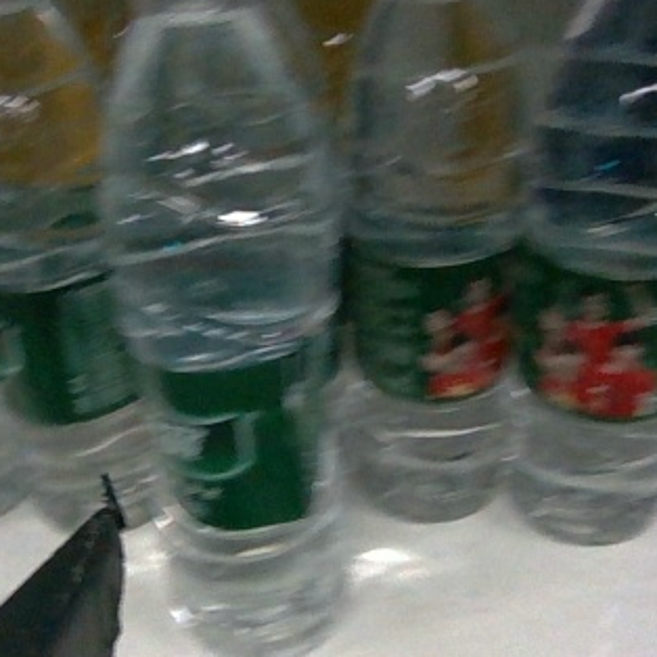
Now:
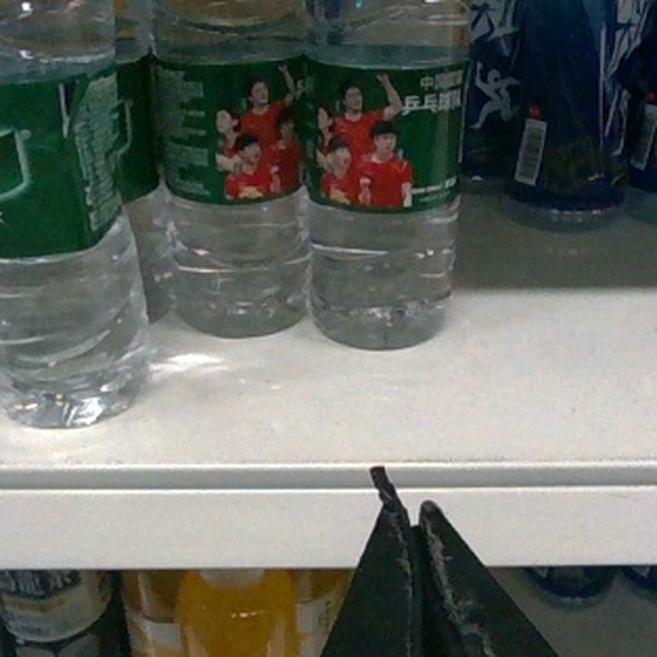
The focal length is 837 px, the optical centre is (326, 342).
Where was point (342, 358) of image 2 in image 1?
[552, 558]
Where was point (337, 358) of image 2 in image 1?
[547, 558]
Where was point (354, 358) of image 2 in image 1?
[566, 558]
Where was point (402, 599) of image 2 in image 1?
on the gripper
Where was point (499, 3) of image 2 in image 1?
out of view
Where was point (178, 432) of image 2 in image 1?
out of view
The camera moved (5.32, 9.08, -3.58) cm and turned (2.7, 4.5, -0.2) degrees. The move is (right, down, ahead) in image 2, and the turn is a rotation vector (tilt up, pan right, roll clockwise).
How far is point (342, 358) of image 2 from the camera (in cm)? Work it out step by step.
Same point in image 1: (552, 558)
Lens distortion: small
Corrected for the turn = (552, 558) rotated by (-2.7, -4.5, 0.2) degrees = (484, 597)
Disparity in y = 597 - 358 = 239 px
Pixels from centre = 597 - 342 = 255 px
Depth = (focal length · move down - pixels from centre · move ahead) / disparity = (837 · 9.08 - 255 · (-3.58)) / 239 = (7599.96 - (-912.9)) / 239 = 8512.86 / 239 = 35.6 cm
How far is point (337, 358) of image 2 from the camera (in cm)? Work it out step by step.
Same point in image 1: (547, 558)
Lens distortion: small
Corrected for the turn = (547, 558) rotated by (-2.7, -4.5, 0.2) degrees = (480, 597)
Disparity in y = 597 - 358 = 239 px
Pixels from centre = 597 - 342 = 255 px
Depth = (focal length · move down - pixels from centre · move ahead) / disparity = (837 · 9.08 - 255 · (-3.58)) / 239 = (7599.96 - (-912.9)) / 239 = 8512.86 / 239 = 35.6 cm
